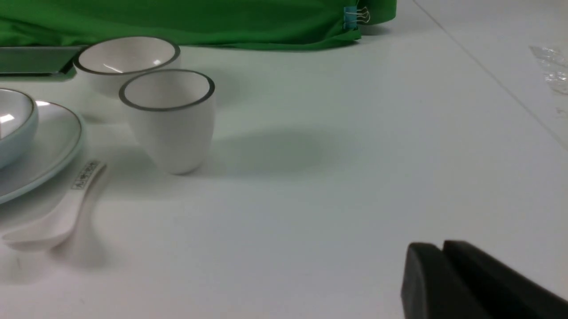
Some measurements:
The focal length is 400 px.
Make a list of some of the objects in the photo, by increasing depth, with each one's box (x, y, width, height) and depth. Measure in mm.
- white spoon: [2, 160, 104, 91], 308 mm
- white cup: [119, 69, 96, 106], 316 mm
- white bowl: [0, 89, 38, 80], 372 mm
- white plate: [0, 101, 84, 103], 397 mm
- white bowl: [73, 36, 107, 62], 475 mm
- green cloth: [0, 0, 396, 50], 624 mm
- binder clip: [343, 6, 28, 23], 630 mm

